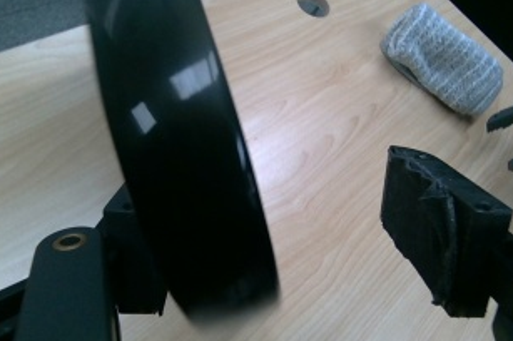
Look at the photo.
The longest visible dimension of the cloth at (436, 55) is 6.1 in.
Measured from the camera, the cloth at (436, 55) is 17.8 in away.
